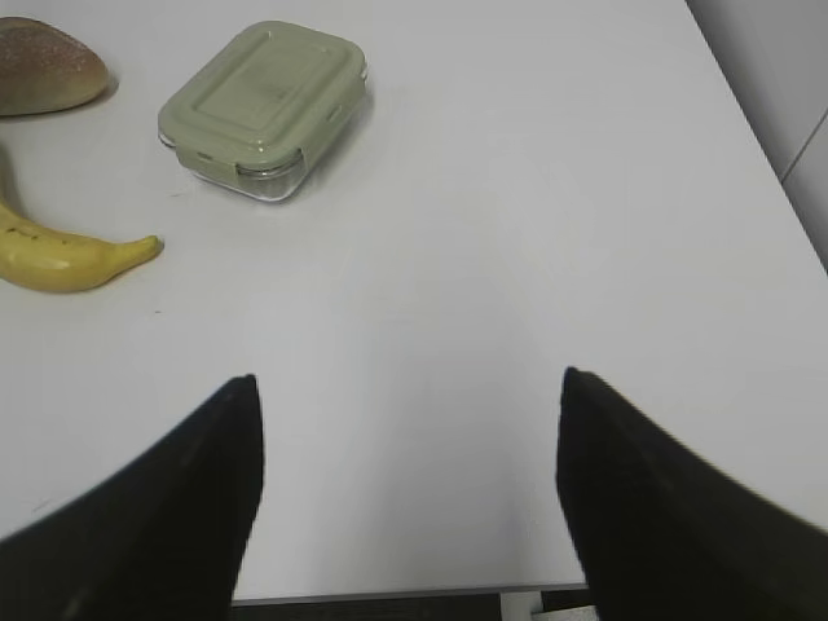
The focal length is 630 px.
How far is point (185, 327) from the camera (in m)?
0.394
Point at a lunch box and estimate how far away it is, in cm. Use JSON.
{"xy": [265, 110], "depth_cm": 42.0}
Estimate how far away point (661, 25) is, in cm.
57.7
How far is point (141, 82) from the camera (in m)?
0.527
